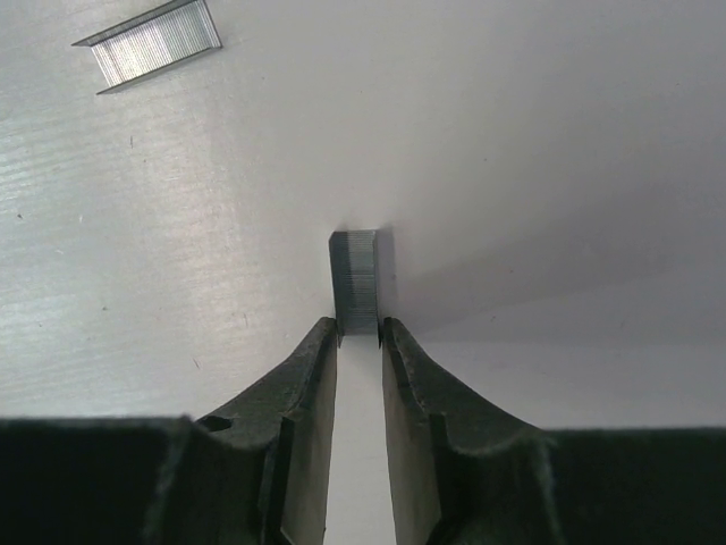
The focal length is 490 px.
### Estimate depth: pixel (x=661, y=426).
15.8 cm

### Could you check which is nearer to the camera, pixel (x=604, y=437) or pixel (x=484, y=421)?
pixel (x=604, y=437)

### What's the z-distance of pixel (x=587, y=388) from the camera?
15.2 cm

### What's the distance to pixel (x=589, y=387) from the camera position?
15.2 cm

